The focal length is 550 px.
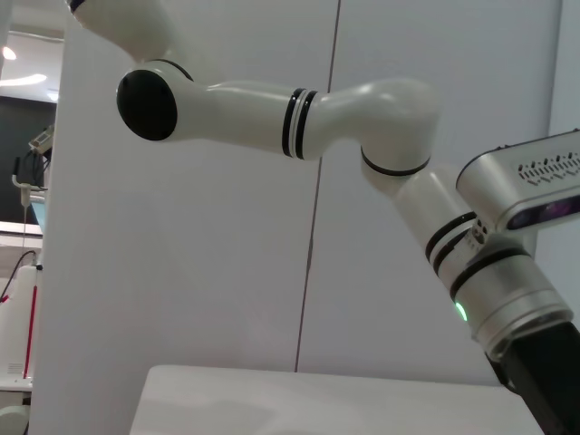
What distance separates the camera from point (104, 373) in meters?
0.826

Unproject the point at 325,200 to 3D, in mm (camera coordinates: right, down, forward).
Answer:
(47, -28, 855)

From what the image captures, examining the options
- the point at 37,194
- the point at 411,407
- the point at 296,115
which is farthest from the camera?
the point at 37,194

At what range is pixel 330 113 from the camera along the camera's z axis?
1.508 ft

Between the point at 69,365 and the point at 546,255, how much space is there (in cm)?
75.6

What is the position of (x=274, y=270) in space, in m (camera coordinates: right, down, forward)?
(-0.034, 0.081, 0.854)

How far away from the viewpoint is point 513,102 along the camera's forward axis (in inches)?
34.70

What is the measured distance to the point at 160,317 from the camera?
0.832 m

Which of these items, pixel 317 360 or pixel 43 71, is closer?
pixel 317 360

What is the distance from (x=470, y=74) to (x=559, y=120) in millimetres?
158

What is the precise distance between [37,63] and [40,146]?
3.405ft

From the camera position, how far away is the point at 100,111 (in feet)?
2.595

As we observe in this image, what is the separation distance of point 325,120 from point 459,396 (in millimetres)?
570

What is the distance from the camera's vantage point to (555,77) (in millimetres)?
879

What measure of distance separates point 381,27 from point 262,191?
307mm

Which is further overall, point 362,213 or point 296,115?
point 362,213

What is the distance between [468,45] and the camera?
86.0cm

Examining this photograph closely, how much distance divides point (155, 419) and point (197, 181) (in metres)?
0.347

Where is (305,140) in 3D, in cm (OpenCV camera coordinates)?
(0.8, -6.7, 46.7)

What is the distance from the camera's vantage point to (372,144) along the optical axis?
0.471 m

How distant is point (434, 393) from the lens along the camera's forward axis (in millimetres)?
840

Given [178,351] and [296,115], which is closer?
[296,115]

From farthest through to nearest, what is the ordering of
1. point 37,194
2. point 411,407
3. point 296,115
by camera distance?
point 37,194
point 411,407
point 296,115
